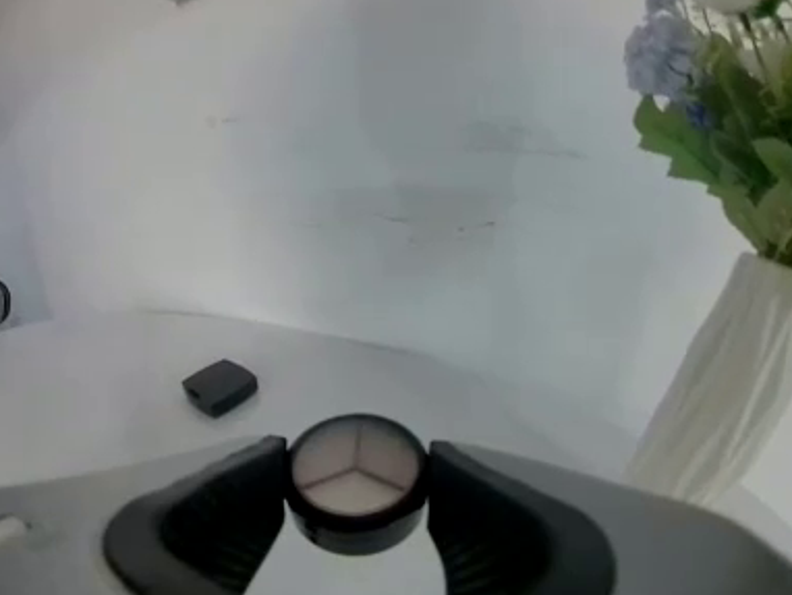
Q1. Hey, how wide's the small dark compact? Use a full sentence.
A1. The width across the small dark compact works out to 7.1 centimeters.

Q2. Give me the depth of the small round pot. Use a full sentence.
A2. The camera is separated from the small round pot by 9.2 centimeters.

